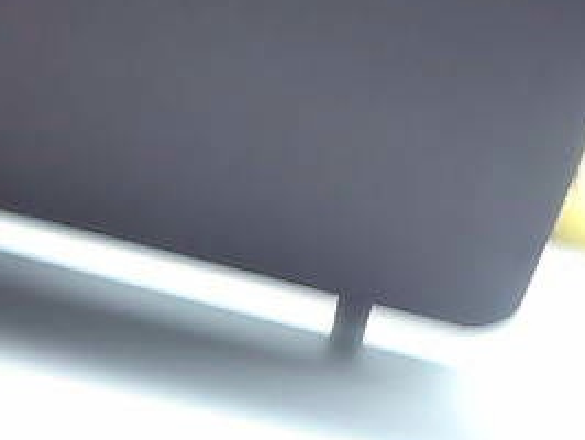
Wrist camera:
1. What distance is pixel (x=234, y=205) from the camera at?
Approximately 618 millimetres
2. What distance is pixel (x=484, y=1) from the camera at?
Approximately 526 millimetres
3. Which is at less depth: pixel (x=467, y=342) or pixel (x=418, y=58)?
Pixel (x=418, y=58)
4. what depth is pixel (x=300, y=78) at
Approximately 568 millimetres
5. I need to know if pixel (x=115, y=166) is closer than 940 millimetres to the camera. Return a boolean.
True
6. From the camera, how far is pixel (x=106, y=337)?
Approximately 627 millimetres
